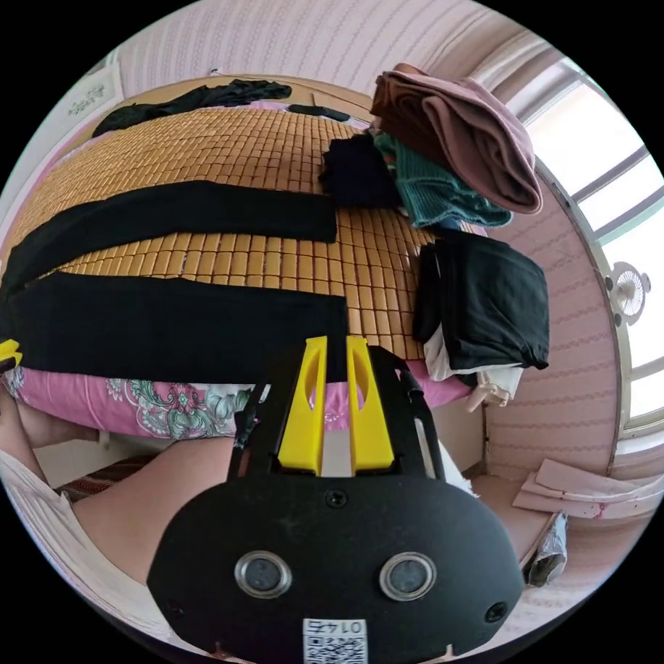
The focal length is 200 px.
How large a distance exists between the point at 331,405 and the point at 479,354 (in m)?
0.256

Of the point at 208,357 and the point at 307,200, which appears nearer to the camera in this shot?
the point at 208,357

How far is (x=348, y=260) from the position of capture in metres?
0.358

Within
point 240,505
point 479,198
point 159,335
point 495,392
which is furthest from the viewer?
point 495,392

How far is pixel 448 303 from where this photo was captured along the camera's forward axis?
0.320m

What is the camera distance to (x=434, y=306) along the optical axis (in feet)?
1.105

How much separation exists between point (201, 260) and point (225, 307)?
9.5cm

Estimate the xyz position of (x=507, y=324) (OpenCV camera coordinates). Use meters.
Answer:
(0.329, -0.018, 0.297)

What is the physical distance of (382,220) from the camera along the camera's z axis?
16.56 inches

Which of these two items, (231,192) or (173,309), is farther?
(231,192)

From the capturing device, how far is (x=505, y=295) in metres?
0.304

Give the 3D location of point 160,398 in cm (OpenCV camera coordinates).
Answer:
(-23.5, 8.7, 21.2)

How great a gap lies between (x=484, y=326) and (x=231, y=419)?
0.425 meters

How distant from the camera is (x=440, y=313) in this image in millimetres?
328

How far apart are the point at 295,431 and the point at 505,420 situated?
1.555 metres

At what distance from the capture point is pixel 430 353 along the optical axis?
13.07 inches

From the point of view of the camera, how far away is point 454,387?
1.231 feet

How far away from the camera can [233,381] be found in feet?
0.814

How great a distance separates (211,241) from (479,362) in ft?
1.610

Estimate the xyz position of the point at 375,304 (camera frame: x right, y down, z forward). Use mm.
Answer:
(76, -49, 349)

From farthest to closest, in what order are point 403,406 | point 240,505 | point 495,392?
point 495,392
point 403,406
point 240,505

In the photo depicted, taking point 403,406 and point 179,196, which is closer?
point 403,406

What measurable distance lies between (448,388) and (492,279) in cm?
23.5
